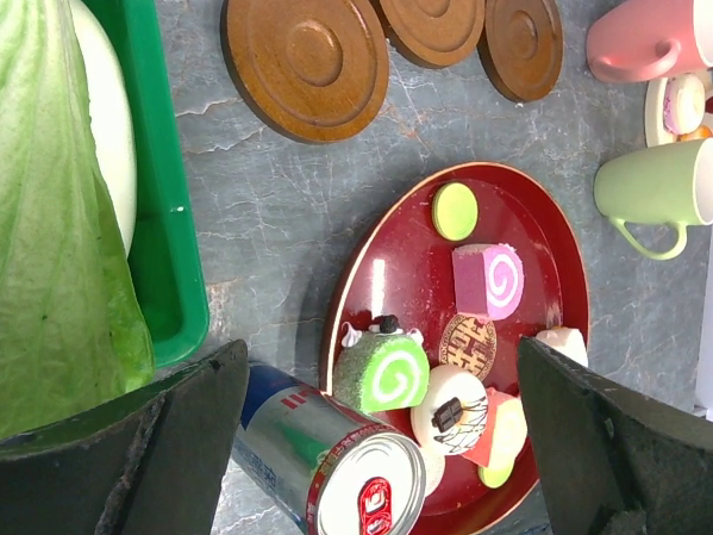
Operator: Ranking the objects by how close they appear to the image's bottom edge, closest first, does the green swirl roll located at (382, 372) rank above the green macaron? Answer in JSON.
Robot: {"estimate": "yes"}
Operator: If the robot grabbed at the view's centre and missed the pink swirl roll located at (489, 280), which way should the next attempt move, left or right? Answer in JSON.
Robot: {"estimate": "right"}
Operator: After turning the image 90 degrees counterclockwise, is the green swirl roll located at (382, 372) above or below the pink swirl roll located at (489, 280)? Answer in JSON.
Robot: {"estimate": "below"}
